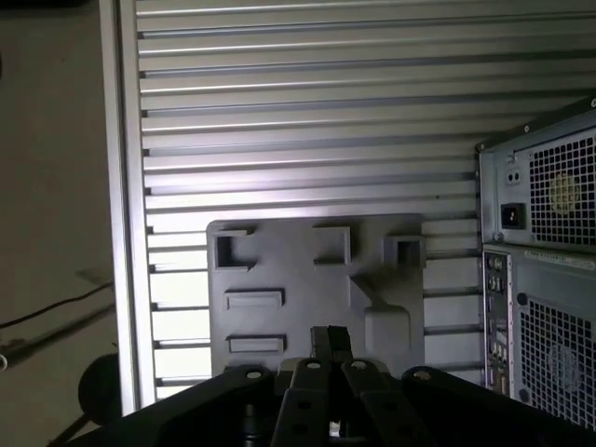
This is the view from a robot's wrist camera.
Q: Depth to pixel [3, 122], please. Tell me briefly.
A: 46.8 inches from the camera.
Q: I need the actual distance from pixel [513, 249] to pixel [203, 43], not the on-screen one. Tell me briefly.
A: ~13.9 inches
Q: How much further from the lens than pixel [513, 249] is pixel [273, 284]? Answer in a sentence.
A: Pixel [273, 284] sits 2.2 inches further back.
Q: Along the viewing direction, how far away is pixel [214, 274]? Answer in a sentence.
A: Pixel [214, 274] sits about 14.5 inches away.
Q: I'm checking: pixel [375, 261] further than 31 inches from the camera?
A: no
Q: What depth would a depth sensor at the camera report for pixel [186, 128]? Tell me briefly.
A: Maybe 14.8 inches.
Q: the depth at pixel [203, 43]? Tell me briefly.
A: Roughly 14.6 inches from the viewpoint.
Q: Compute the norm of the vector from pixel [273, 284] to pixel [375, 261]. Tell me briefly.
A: 4.1 inches or so.
